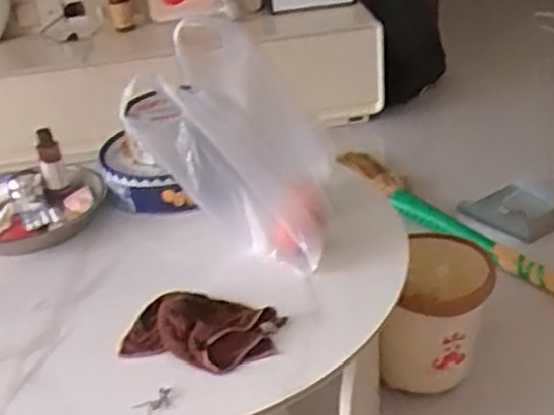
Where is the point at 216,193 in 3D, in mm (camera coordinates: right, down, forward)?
(-93, -22, 1074)

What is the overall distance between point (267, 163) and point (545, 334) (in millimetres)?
825

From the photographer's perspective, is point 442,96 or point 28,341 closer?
point 28,341

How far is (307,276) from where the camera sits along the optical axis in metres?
1.056

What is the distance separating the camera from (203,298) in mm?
999

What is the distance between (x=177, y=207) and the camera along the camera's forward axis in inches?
48.73

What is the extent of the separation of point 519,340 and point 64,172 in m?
1.050

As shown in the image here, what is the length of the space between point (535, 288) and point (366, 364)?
23.29 inches

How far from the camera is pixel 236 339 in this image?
909 mm

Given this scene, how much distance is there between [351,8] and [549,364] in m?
1.487

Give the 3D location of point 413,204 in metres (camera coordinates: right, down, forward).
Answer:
(0.377, -0.008, 1.926)

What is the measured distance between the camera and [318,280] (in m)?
1.048

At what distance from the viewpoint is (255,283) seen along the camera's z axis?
106.8cm

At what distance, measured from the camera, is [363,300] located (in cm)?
95.9

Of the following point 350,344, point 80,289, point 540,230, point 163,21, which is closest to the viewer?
point 350,344

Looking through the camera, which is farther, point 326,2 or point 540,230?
point 326,2

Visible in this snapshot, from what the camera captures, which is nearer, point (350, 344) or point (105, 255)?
point (350, 344)

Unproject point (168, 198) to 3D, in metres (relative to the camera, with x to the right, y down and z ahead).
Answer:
(-0.192, -0.016, 1.228)

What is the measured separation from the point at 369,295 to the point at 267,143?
0.317 metres

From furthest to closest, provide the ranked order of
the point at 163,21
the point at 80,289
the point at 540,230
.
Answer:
the point at 163,21 → the point at 540,230 → the point at 80,289

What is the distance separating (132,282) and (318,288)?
28.9cm

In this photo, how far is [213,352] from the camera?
0.899 metres

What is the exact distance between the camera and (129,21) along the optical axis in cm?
245.5
